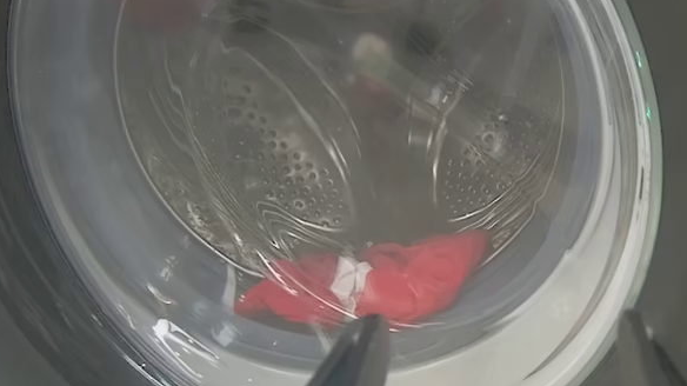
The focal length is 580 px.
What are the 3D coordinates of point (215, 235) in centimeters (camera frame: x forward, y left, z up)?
(41.5, 8.1, -3.0)

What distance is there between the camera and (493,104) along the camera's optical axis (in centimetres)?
36.1

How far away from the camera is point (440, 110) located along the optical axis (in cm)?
37.6

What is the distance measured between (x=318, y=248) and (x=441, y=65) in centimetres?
15.3

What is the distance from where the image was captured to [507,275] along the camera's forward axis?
37.4cm

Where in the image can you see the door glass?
(504, 325)

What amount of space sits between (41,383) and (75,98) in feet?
0.529

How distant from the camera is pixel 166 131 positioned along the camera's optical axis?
0.392m

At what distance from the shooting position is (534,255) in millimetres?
361

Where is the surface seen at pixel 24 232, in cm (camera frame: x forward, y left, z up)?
(36.5, 17.1, -2.4)

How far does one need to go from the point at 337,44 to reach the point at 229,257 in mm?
158

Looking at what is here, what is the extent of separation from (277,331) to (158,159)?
130mm

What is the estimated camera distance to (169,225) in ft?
1.335

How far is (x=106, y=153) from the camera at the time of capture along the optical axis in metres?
0.382

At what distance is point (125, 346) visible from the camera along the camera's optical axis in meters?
0.387
